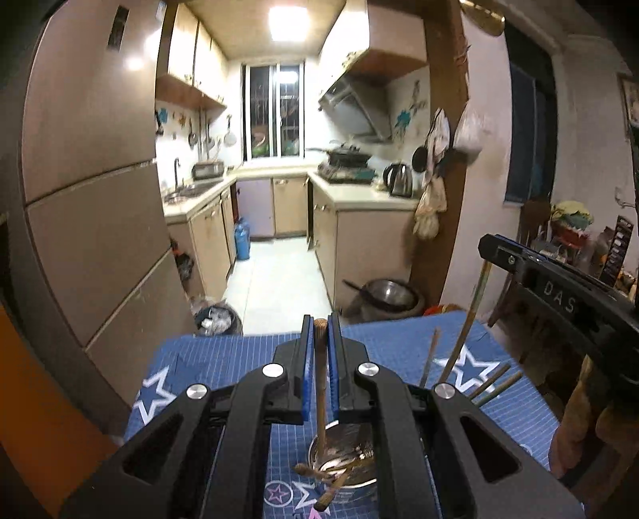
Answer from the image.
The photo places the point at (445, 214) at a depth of 1.1m.
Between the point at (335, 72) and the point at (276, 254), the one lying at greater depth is the point at (276, 254).
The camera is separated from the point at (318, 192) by 1.8m.
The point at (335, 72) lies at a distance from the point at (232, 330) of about 2.0m.
